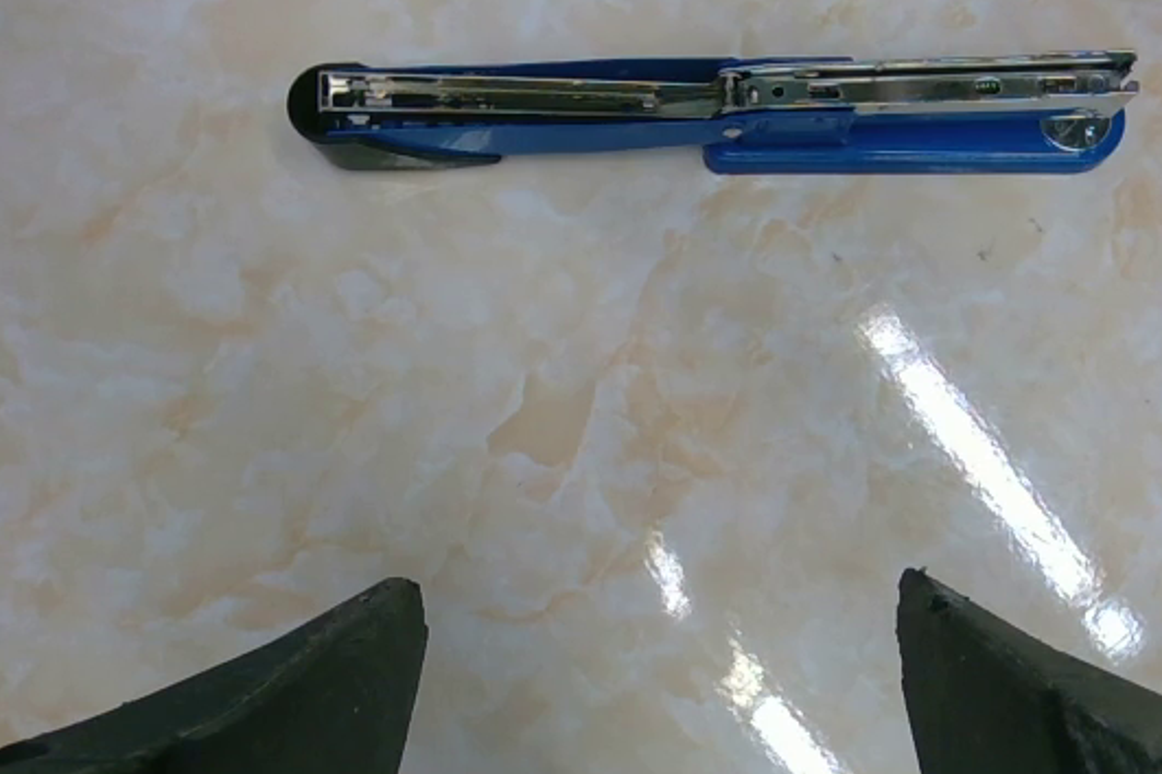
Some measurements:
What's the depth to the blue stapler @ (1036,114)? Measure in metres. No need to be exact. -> about 0.29 metres
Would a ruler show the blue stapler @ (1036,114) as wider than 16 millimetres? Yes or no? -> yes
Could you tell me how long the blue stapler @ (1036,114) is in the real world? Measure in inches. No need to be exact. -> about 11 inches
